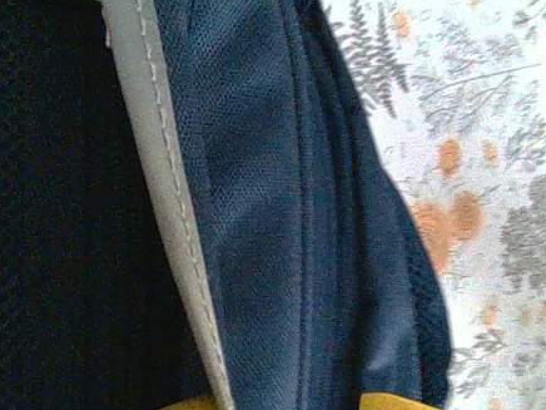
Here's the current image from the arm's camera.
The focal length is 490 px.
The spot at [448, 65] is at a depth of 29.7 cm.
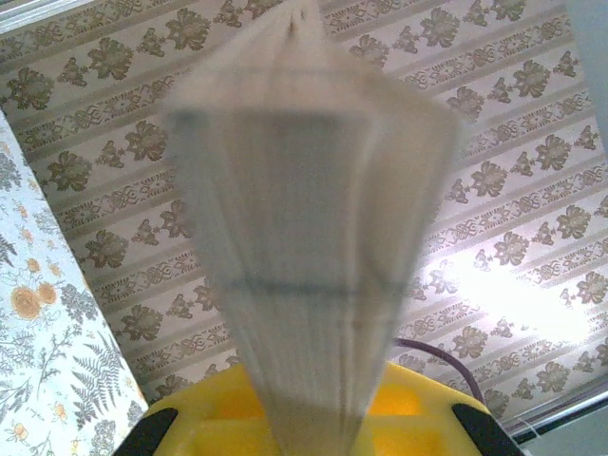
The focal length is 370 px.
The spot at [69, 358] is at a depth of 46.5 cm.
